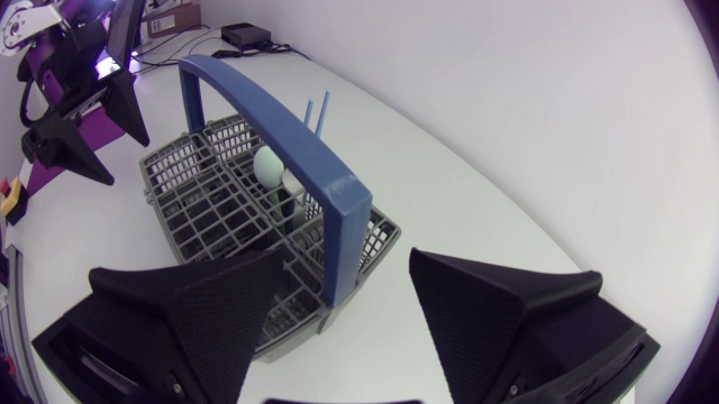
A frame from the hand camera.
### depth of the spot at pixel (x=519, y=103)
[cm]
approx. 36.3 centimeters

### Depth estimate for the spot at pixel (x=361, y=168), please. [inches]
approx. 16.2 inches

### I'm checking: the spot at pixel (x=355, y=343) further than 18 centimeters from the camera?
yes

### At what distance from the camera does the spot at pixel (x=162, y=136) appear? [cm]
approx. 38.8 centimeters

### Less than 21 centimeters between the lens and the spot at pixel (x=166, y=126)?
no

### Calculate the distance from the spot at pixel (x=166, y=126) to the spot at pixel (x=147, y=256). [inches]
approx. 11.6 inches

